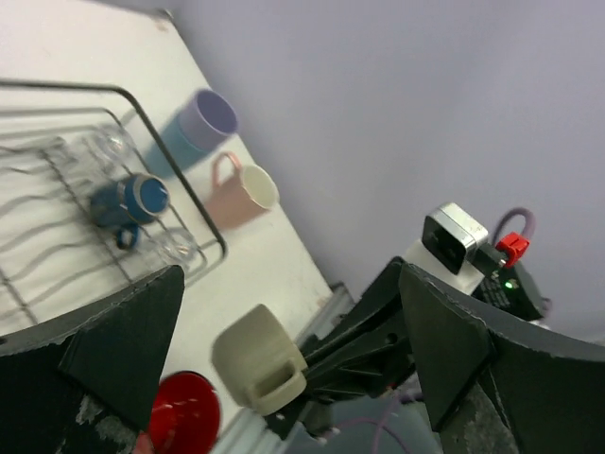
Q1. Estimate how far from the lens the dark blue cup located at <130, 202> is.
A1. About 0.415m.

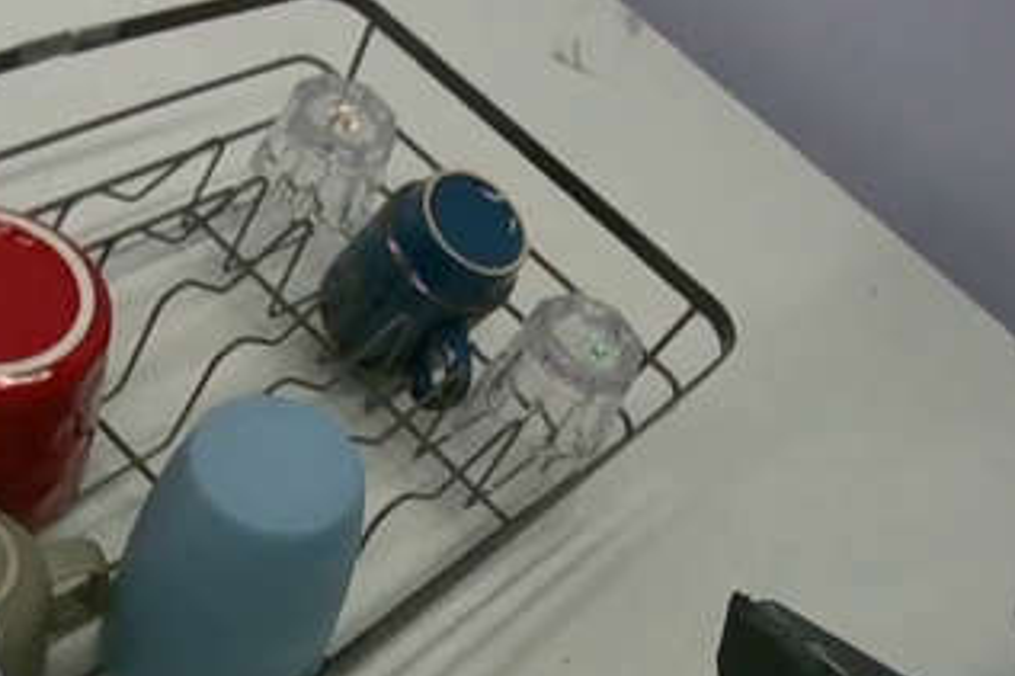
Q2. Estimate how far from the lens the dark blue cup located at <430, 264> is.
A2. About 0.494m.

